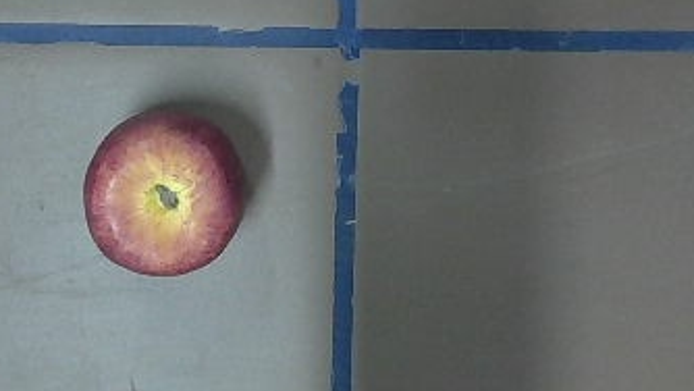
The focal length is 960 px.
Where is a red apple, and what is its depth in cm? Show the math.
Position in the image: (163, 188)
Edges: (164, 111), (164, 275)
Apparent span = 275 - 111 = 164 px
True span ≈ 7.4 cm
Depth = focal length × true span / apparent span = 960 × 7.4 / 164 = 43.3 cm
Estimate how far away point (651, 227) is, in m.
0.48
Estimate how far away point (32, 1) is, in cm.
47.1
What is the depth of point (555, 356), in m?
0.49
